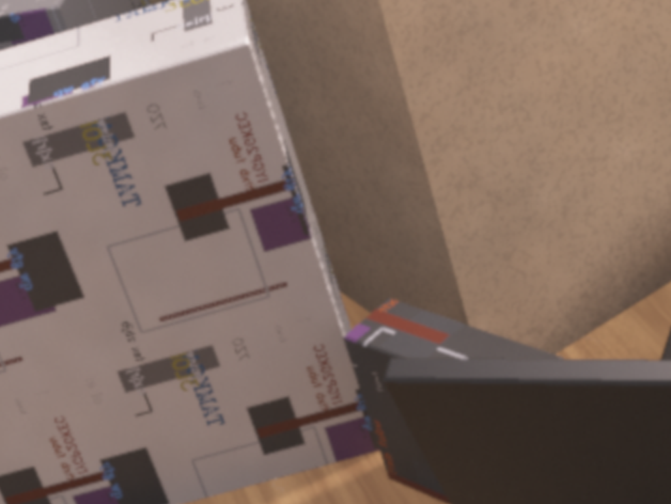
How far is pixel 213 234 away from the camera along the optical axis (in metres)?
0.733

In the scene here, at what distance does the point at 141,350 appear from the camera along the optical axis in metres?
0.758

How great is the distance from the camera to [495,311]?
0.793 m

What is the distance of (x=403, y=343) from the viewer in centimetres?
72.6

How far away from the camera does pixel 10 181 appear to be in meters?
0.712

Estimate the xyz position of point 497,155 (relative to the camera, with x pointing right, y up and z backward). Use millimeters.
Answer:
(64, 38, -764)

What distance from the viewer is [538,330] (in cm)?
81.0

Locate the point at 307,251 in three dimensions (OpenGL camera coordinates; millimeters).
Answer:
(-11, 0, -741)

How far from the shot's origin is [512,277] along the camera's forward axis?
2.596 ft

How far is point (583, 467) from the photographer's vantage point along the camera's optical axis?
53.2 centimetres

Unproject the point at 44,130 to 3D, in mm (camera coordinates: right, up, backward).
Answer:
(-107, 44, -702)

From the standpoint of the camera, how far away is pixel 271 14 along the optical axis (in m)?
0.803
